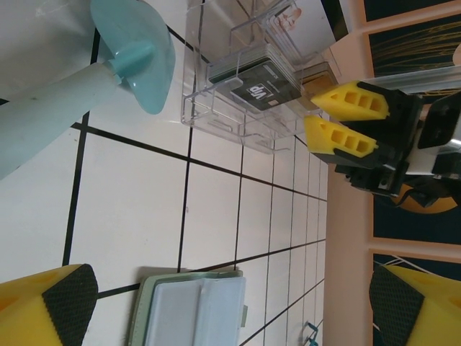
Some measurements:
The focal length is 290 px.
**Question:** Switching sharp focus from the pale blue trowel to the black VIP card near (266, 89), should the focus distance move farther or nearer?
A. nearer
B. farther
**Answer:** B.

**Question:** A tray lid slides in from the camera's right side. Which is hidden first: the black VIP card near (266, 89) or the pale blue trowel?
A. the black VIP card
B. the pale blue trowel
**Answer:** A.

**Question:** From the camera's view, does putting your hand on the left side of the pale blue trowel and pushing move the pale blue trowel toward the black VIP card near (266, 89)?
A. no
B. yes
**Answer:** B.

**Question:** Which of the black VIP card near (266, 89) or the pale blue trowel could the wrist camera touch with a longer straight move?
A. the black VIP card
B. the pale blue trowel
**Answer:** A.

